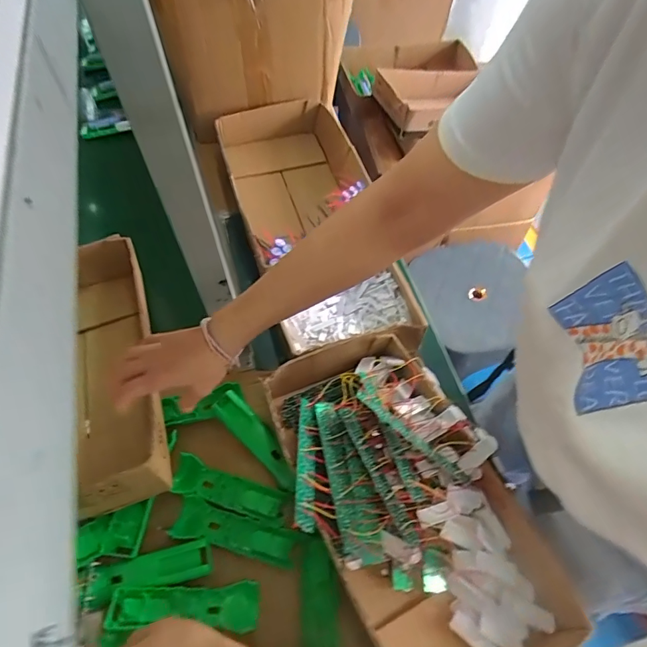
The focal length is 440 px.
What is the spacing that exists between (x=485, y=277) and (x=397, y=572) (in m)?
0.83

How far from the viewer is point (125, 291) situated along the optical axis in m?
0.75

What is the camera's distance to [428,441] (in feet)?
1.81

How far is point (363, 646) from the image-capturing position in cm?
48.1

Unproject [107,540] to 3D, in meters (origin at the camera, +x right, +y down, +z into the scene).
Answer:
(-0.266, 0.268, 0.532)

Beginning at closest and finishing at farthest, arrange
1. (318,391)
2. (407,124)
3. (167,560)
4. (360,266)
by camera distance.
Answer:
(360,266)
(167,560)
(318,391)
(407,124)

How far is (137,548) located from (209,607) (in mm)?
117

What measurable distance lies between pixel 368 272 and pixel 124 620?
469 mm

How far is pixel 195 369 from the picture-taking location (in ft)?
1.56

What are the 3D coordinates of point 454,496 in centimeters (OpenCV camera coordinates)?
(16.0, 21.1, 52.9)

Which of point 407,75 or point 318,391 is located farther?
point 407,75

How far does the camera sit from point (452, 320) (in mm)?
1139

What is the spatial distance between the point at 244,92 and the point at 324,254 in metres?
0.65

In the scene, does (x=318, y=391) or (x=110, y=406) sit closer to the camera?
(x=110, y=406)

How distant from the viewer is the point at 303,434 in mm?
534

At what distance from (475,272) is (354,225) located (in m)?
0.79

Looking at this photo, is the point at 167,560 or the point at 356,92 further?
the point at 356,92

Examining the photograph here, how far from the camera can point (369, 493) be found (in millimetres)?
517

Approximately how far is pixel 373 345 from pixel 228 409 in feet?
0.74

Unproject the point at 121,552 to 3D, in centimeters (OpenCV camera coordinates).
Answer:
(-24.8, 28.1, 52.8)

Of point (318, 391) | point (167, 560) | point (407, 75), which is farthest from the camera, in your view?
point (407, 75)

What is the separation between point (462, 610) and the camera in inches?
19.18

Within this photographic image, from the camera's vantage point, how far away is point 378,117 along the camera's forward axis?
56.70 inches
